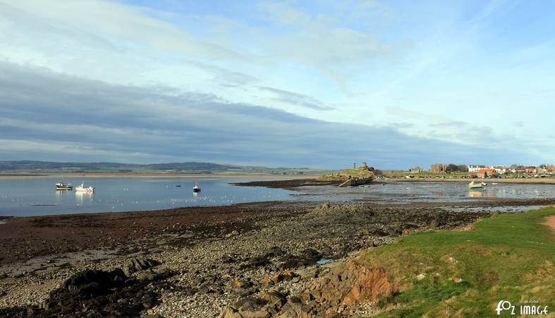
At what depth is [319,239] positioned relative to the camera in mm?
30156

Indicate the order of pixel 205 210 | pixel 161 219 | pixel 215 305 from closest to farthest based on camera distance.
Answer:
1. pixel 215 305
2. pixel 161 219
3. pixel 205 210

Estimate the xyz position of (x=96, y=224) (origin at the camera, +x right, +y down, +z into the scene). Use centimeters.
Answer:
(-2205, 794, 4431)

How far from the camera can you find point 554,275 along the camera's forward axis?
12.6 metres

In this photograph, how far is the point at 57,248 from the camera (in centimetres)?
3105

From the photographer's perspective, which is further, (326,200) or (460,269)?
(326,200)

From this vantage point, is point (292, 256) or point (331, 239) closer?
point (292, 256)

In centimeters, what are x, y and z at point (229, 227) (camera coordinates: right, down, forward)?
(-535, 760, 4066)

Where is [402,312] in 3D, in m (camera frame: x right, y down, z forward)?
(3.74, 4.60, 10.91)

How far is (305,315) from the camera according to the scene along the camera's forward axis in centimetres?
1305

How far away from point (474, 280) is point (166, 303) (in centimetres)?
1242

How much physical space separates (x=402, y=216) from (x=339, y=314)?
114 feet

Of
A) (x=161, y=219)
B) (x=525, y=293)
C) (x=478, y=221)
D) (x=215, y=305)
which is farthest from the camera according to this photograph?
(x=161, y=219)

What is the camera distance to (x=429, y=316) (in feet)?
33.9

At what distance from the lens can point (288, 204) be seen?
6812 cm

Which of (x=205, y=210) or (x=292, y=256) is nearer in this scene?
(x=292, y=256)

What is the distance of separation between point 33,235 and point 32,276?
57.4 ft

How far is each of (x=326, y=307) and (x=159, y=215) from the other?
144 feet

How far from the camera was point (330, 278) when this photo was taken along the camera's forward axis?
15.0 meters

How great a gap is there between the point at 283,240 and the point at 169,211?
32313 millimetres

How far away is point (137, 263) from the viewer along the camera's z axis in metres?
22.3

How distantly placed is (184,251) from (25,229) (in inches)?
962

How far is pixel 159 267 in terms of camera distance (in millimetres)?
22406
